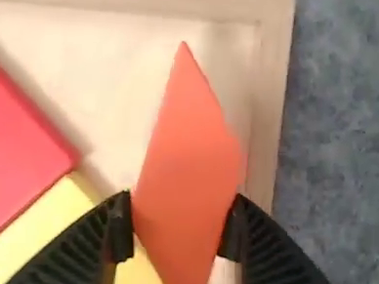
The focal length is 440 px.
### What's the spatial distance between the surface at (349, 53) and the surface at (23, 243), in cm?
12.3 centimetres

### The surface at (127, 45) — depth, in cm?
14.2 centimetres

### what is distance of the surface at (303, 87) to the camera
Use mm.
148 millimetres

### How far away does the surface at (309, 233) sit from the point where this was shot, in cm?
15.5 centimetres

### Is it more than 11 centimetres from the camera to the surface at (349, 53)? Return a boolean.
true

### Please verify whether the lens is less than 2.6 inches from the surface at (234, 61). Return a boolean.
false

